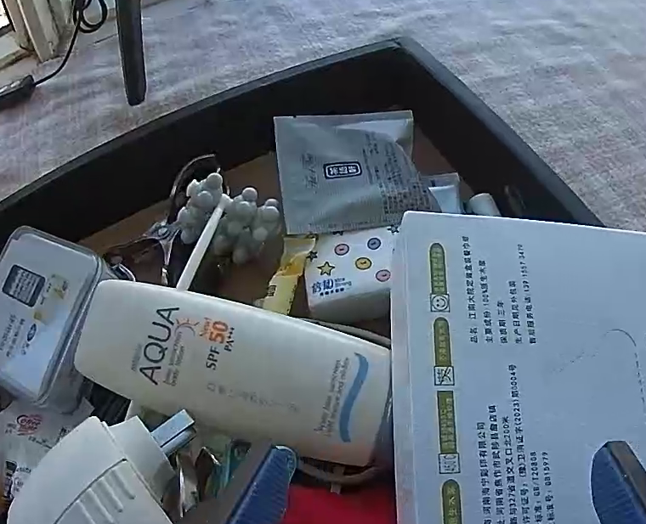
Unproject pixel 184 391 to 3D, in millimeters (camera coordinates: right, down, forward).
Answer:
(-47, 41, 164)

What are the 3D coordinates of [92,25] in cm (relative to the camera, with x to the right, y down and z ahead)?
(-21.4, -20.6, 39.8)

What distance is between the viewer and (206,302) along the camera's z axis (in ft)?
0.566

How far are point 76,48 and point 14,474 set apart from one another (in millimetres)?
350

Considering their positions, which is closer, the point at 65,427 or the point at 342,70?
the point at 65,427

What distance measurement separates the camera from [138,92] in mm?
336

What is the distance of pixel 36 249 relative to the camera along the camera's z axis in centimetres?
20.7

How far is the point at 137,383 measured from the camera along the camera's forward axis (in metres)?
0.165

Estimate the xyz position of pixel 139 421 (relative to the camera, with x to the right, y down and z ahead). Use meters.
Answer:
(-0.060, 0.048, 0.153)

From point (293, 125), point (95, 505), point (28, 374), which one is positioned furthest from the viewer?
point (293, 125)

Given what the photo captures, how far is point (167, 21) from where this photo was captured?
1.306 ft

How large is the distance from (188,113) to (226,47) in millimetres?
138

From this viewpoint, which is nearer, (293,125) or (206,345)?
(206,345)

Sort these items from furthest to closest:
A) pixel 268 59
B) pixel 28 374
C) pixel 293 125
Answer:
pixel 268 59 > pixel 293 125 > pixel 28 374

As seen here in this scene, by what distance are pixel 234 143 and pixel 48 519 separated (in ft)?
0.690

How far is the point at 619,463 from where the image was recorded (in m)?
0.083

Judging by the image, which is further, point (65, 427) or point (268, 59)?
point (268, 59)

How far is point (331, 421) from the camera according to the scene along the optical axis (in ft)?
0.525

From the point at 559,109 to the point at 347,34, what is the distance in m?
0.166

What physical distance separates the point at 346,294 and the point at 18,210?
179 mm

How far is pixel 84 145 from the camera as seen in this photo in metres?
0.321

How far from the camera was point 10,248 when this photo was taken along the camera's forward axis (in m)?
0.212

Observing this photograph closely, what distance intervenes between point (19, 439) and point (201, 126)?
17.4 cm
